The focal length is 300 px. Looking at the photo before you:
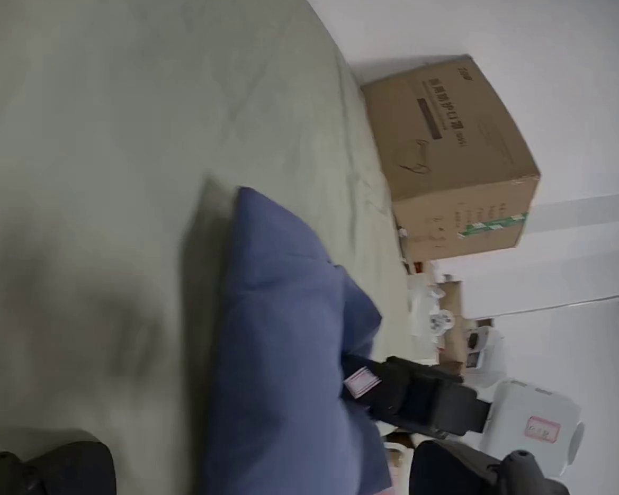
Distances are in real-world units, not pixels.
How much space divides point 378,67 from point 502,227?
0.758m

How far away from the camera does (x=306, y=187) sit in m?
0.288

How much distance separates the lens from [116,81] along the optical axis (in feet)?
0.372

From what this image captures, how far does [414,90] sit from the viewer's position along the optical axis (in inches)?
40.78

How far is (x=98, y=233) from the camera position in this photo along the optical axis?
9.4 cm

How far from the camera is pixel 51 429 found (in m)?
0.056

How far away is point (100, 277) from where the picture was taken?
91mm

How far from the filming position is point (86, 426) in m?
0.067

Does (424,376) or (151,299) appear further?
(424,376)

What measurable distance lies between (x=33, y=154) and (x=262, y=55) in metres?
0.276

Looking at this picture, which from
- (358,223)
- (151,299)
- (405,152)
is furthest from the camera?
(405,152)

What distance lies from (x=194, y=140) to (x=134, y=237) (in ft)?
0.247

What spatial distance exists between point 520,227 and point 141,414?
1.258 meters

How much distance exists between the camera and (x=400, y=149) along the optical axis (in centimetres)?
96.5

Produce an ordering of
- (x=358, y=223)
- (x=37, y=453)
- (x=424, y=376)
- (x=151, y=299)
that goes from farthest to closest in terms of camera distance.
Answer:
(x=358, y=223), (x=424, y=376), (x=151, y=299), (x=37, y=453)

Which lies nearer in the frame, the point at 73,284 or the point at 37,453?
the point at 37,453

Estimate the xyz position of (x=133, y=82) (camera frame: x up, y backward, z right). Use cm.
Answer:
(8.9, -12.3, -8.3)

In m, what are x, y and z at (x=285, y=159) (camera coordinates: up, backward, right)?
(0.079, -0.263, -0.019)

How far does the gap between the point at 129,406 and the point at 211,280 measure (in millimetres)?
73

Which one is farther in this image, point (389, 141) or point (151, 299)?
point (389, 141)

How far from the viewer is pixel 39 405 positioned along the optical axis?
5.6 cm

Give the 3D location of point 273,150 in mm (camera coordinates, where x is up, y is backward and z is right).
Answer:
(82, -244, -28)

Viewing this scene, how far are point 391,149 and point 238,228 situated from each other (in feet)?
3.150
